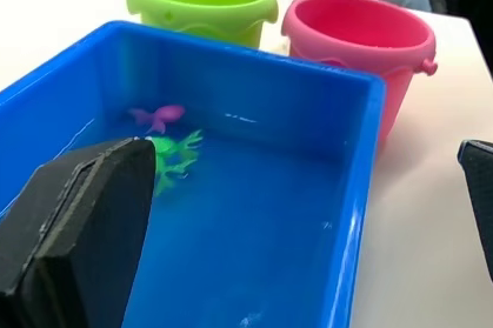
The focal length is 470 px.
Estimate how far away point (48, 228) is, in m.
0.06
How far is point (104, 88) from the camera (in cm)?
31.4
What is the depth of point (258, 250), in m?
0.26
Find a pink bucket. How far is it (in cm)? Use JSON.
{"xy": [384, 38], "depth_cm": 39.3}
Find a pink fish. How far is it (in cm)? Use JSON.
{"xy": [167, 114], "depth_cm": 33.3}
